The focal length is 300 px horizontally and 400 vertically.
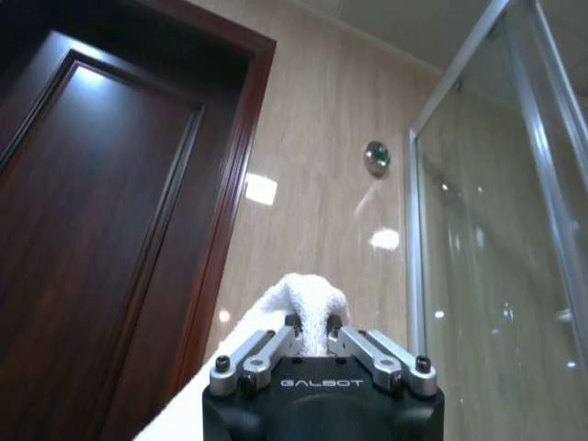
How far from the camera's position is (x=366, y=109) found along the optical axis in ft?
3.557

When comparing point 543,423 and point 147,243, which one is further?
point 147,243

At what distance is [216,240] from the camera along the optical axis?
2.445 feet

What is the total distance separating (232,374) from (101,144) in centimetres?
96.3

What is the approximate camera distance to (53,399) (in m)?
0.646

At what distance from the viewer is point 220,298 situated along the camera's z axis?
716mm

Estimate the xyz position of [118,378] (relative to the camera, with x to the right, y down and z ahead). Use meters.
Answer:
(-0.420, 0.268, 0.688)

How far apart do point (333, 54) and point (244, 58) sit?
0.344 metres

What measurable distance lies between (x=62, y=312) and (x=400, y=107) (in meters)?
1.173

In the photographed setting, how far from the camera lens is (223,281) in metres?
0.732

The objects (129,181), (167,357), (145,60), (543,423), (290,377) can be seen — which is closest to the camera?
(290,377)

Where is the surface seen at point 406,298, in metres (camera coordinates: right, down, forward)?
(0.317, 0.157, 0.854)

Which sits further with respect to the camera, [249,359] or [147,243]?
[147,243]

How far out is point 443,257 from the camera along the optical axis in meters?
0.813

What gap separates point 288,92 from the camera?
1008 mm

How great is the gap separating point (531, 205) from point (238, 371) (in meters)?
0.673

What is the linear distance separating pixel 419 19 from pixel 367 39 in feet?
0.669

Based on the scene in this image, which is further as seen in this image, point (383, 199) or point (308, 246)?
point (383, 199)

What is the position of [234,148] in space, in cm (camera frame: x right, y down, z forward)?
(-18.1, -16.8, 86.1)

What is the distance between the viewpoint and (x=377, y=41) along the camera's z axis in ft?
4.044

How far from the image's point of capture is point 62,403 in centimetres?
64.6

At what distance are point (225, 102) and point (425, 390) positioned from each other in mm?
1063

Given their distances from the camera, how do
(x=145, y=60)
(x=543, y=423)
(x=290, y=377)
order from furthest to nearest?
(x=145, y=60), (x=543, y=423), (x=290, y=377)
